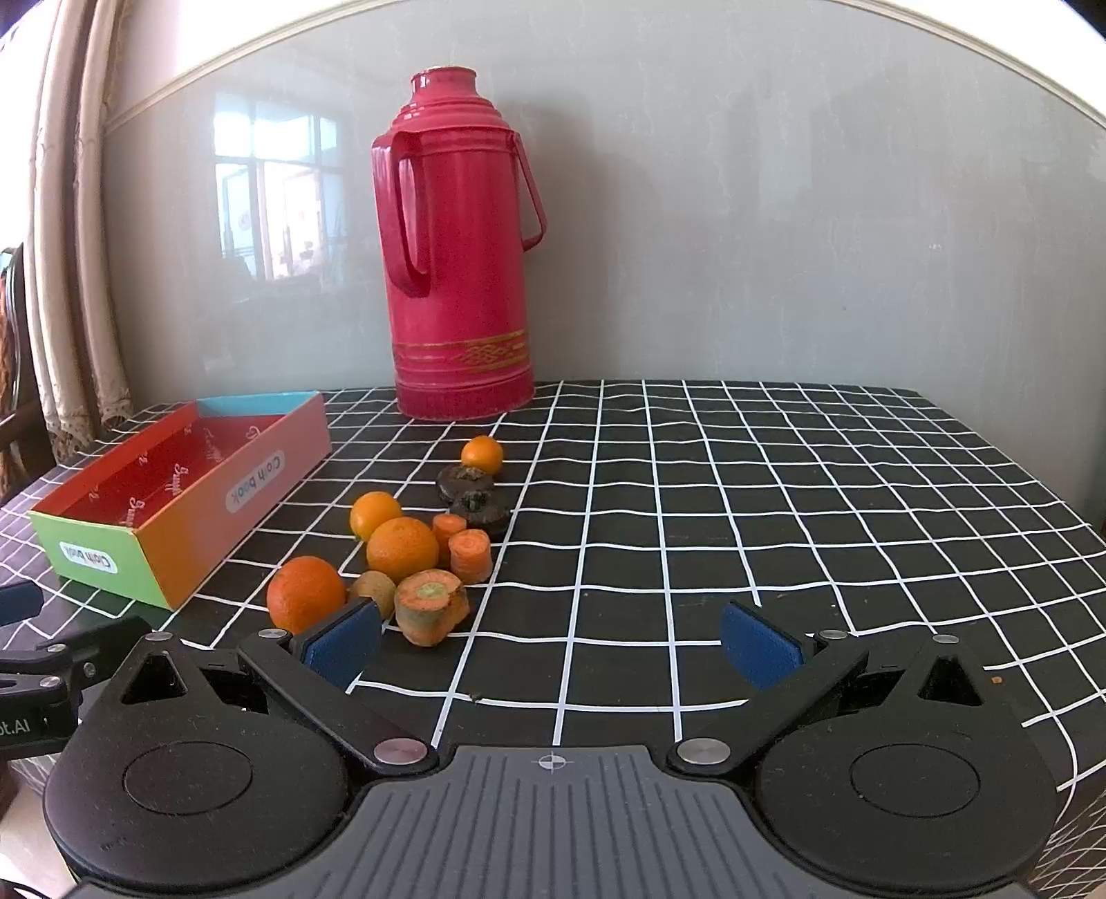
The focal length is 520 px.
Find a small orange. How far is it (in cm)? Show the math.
Location: (401, 548)
Edges: (368, 563), (433, 533)
Size in the image = √((433 - 368)² + (563 - 533)²) = 72 px
Physical size ≈ 3.9 cm
Distance from the camera = focal length × physical size / size in the image = 520 × 3.9 / 72 = 28.2 cm
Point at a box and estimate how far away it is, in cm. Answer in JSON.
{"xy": [259, 447], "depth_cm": 33.9}
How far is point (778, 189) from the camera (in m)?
0.50
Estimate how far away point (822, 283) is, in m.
0.54
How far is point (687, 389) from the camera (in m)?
0.56
